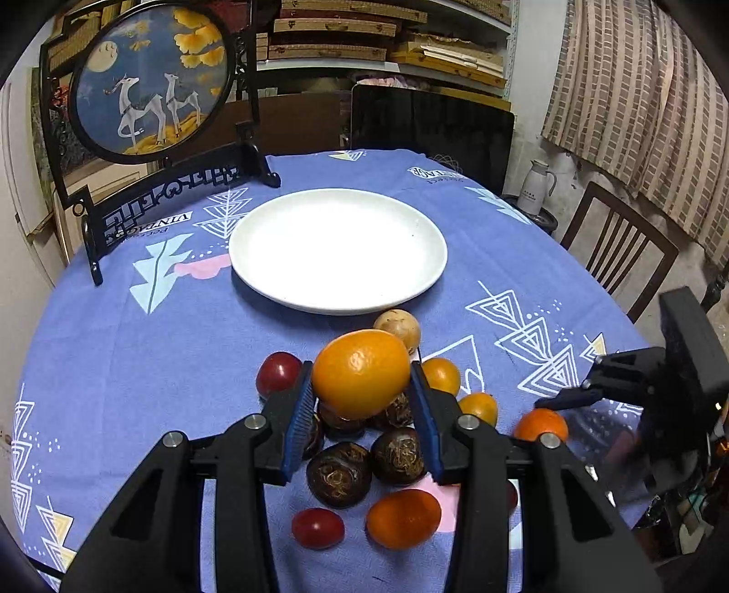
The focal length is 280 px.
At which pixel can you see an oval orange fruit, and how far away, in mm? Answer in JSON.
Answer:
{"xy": [403, 518], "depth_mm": 117}

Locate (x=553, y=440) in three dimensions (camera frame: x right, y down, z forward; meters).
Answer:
(0.057, 0.042, 0.061)

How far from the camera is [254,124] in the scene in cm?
44.9

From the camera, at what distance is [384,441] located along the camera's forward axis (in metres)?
0.169

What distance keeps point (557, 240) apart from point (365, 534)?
1.668 m

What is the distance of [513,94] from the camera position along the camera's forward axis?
1.163 metres

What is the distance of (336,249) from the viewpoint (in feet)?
1.129

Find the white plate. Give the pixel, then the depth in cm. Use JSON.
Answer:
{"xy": [337, 248], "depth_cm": 34.6}

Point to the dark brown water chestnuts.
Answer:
[340, 475]

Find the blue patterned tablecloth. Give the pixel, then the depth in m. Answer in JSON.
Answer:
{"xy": [137, 365], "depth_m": 0.205}

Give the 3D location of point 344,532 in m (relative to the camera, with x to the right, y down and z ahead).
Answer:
(-0.010, 0.141, 0.126)

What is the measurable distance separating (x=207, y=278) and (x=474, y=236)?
38.1cm

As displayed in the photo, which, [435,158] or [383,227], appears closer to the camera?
[383,227]

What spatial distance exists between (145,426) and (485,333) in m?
0.334

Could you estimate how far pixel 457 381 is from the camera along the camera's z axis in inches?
7.85

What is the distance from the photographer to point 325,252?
33.7cm

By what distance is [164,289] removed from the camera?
0.281 m

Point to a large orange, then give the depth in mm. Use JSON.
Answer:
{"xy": [362, 372], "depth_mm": 95}

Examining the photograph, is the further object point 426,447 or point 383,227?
point 383,227

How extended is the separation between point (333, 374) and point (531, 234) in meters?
0.470

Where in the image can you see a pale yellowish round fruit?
[397, 328]

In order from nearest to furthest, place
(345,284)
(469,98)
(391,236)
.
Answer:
(345,284) → (391,236) → (469,98)

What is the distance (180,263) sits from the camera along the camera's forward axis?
316 mm
